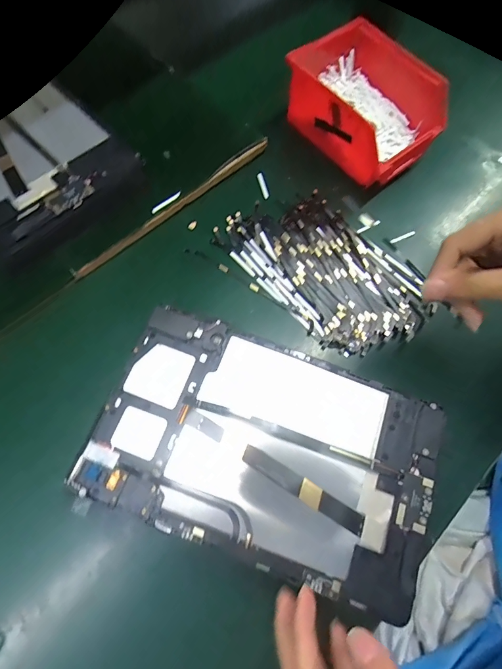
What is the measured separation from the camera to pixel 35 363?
13.52 inches

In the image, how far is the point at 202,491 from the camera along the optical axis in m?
0.27

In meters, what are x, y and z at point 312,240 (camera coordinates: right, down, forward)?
(0.058, -0.089, 0.367)

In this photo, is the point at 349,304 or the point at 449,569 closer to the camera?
the point at 349,304

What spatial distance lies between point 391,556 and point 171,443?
0.17 m

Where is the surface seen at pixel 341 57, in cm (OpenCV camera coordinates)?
(9.4, -28.7, 40.2)

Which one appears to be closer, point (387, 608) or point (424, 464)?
point (387, 608)

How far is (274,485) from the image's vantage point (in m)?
0.27

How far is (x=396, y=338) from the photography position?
34.3 centimetres

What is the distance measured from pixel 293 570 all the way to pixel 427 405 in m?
0.15

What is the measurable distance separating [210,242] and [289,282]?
0.08m

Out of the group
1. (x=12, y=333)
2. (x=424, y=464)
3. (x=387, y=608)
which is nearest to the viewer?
(x=387, y=608)

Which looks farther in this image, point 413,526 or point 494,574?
point 494,574

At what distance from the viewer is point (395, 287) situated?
0.36 m

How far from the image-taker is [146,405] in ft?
0.94

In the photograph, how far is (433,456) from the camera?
0.28 meters

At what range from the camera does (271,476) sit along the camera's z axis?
275 millimetres

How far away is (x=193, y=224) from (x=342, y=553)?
11.84 inches

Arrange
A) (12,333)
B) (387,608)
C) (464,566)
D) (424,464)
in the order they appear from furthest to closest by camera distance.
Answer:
(464,566), (12,333), (424,464), (387,608)

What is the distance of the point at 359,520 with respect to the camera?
26.8cm

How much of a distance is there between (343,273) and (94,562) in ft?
1.00

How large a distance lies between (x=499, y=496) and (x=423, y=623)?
15.5 cm

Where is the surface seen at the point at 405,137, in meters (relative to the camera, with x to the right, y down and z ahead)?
(0.157, -0.200, 0.394)
